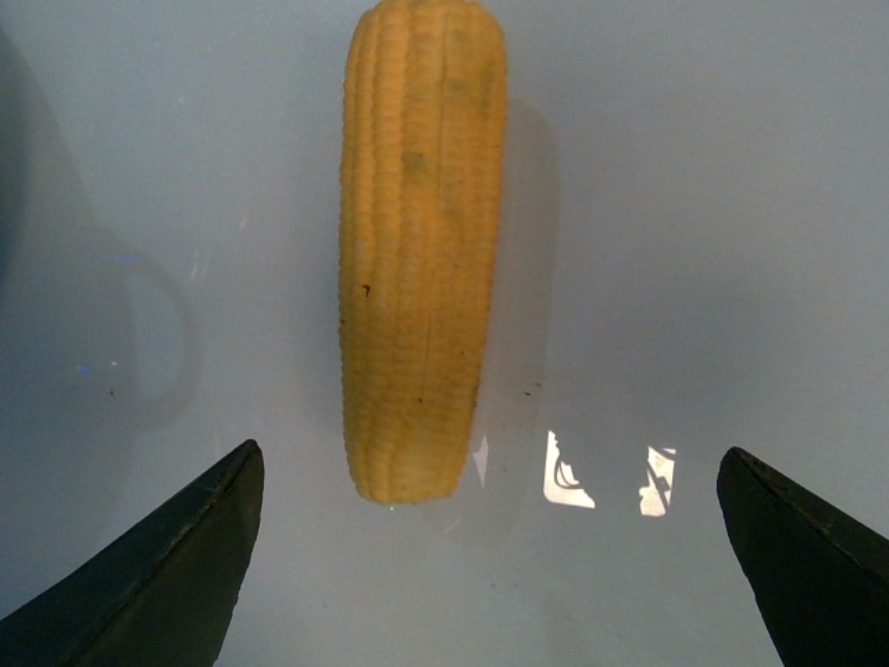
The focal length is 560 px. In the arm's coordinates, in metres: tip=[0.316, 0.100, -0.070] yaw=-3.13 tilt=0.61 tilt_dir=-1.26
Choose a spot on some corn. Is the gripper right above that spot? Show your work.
Corn: at (418, 250)
Where the gripper would land: (521, 419)
Gap right in the image ≈ -0.024 m
Gap up in the image ≈ 0.049 m
Image right, in the arm's axes = (cos(yaw), sin(yaw)) = (cos(-3.13), sin(-3.13)) = (-1.000, -0.012)
Image up, in the arm's axes = (-sin(yaw), cos(yaw)) = (0.012, -1.000)
Move = gap right · image right + gap up · image up = -0.024 · (-1.000, -0.012) + 0.049 · (0.012, -1.000) = (0.025, -0.049) m
Target = tip + move = (0.316, 0.100) + (0.025, -0.049) = (0.341, 0.051) m
Distance to move = √(0.025² + (-0.049)²) = 0.055 m
Lined up (within 0.02 m)? 0.055 ≥ 0.02, so no
